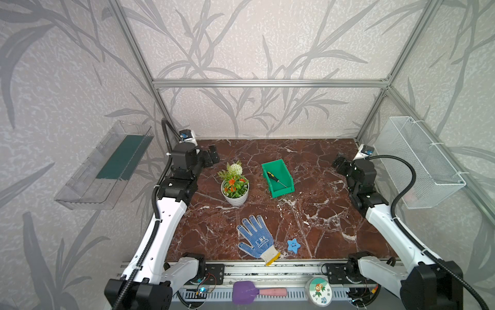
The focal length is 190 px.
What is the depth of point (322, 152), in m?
1.170
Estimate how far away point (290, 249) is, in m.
0.807
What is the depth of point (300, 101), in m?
1.083
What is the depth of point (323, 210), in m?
0.936
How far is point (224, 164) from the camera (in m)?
1.111
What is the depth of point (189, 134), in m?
0.628
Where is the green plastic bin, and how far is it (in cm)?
(277, 176), 105.3 cm
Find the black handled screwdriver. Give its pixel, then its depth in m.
(271, 175), 1.029 m
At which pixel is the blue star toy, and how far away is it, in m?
(293, 245), 0.811 m
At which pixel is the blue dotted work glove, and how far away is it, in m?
(262, 246), 0.819 m
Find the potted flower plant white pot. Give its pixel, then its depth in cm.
(234, 187), 82.4 cm
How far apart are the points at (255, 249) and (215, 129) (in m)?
0.757
